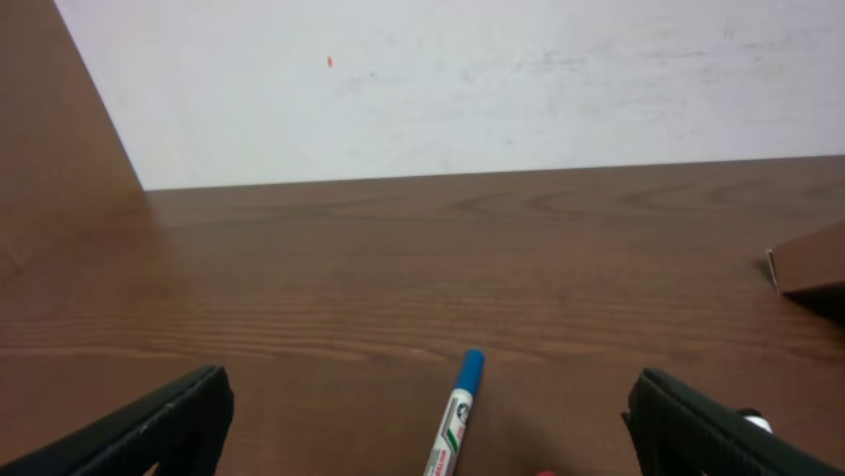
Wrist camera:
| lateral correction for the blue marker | right |
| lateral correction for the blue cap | right |
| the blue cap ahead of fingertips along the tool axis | 16.7 cm |
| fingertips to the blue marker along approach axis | 11.2 cm |
